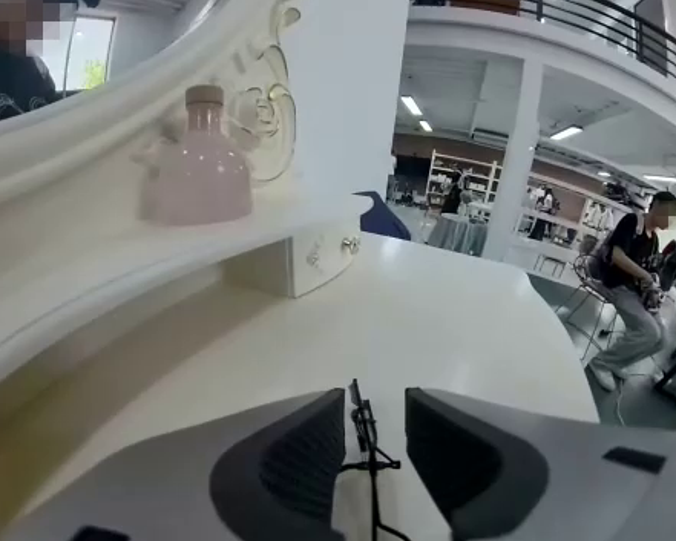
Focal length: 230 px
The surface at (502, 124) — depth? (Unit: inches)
approx. 121.0 in

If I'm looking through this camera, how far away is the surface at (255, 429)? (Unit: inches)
approx. 2.5 in

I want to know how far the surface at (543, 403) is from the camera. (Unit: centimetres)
approx. 12.0 cm

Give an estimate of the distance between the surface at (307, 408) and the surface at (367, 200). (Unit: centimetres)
approx. 30.1 cm

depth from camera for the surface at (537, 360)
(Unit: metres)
approx. 0.161 m

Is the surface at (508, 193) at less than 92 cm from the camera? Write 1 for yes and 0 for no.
0

